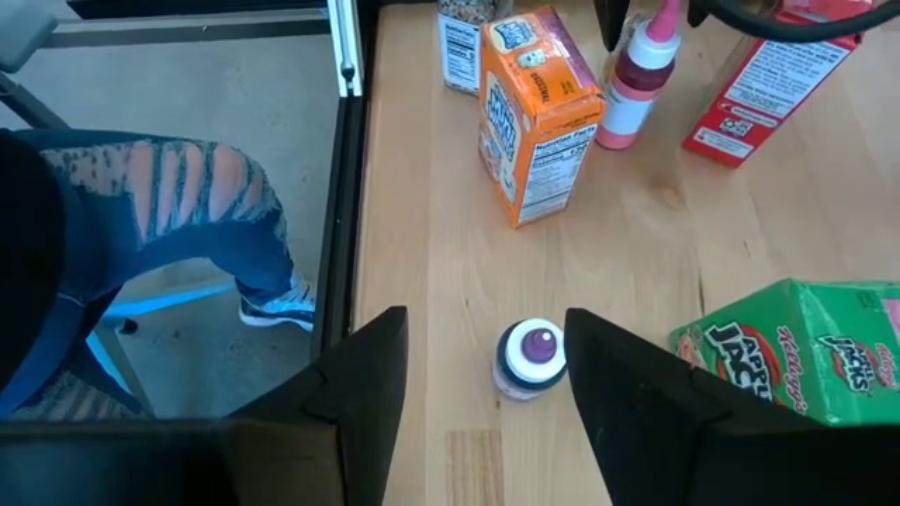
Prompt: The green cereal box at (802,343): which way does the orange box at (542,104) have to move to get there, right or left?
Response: right

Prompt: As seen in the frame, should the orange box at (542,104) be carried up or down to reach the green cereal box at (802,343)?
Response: down

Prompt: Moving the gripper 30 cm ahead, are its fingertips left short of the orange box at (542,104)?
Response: no

